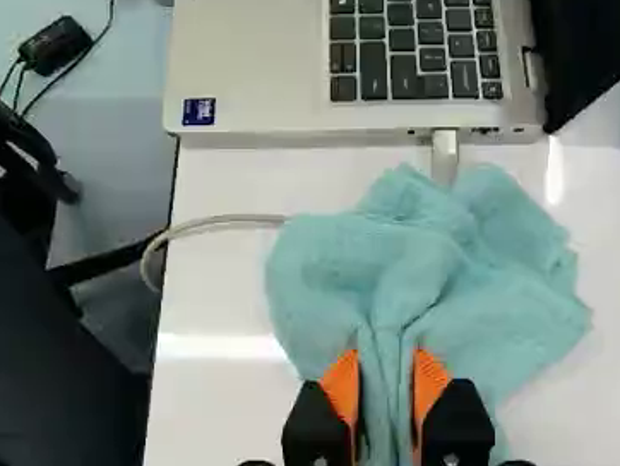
<question>Depth to the open laptop near [261, 26], please. I need it in centimeters. A rough figure will do.</question>
<answer>28</answer>
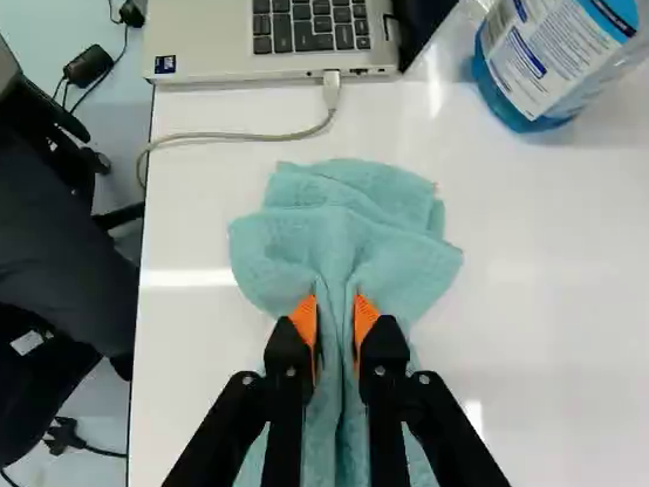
<question>Depth to the spray bottle near [539, 61], please. I need it in centimeters. A rough figure will do.</question>
<answer>20</answer>
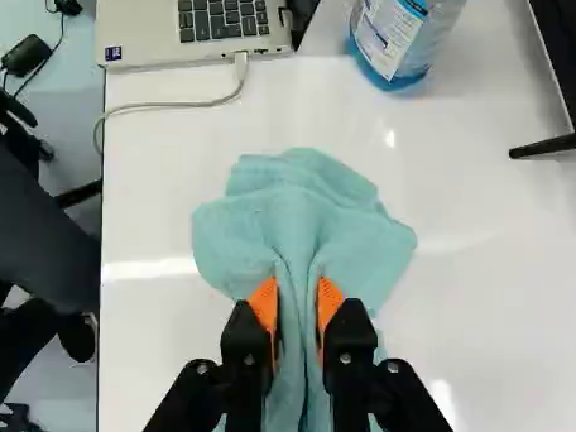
<question>Depth to the laptop near [137, 0], please. I need it in centimeters. A rough figure will do.</question>
<answer>37</answer>
